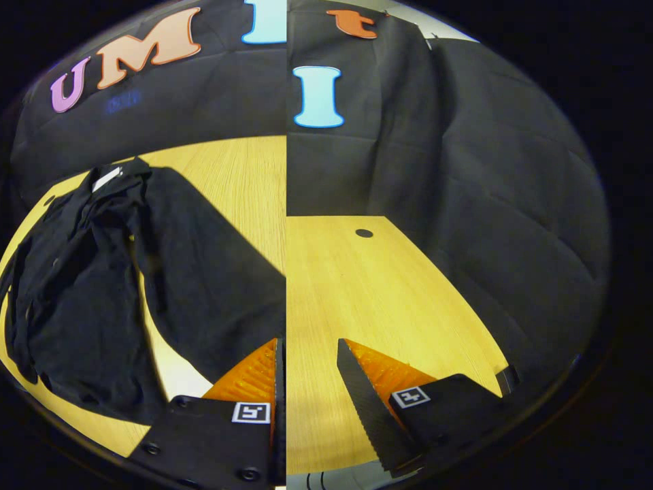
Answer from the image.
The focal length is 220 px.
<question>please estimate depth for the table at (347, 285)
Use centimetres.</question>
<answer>It's about 44.0 cm away.</answer>
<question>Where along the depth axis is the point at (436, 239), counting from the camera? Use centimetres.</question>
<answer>Estimated at 92.5 cm.</answer>
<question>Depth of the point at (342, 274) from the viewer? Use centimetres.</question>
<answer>Approximately 47.2 cm.</answer>
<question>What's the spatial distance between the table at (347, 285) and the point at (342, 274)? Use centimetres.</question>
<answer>3.9 cm</answer>
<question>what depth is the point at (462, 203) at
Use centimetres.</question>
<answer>Maybe 76.6 cm.</answer>
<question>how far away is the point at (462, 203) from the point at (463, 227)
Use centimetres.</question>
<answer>The distance is about 10.6 cm.</answer>
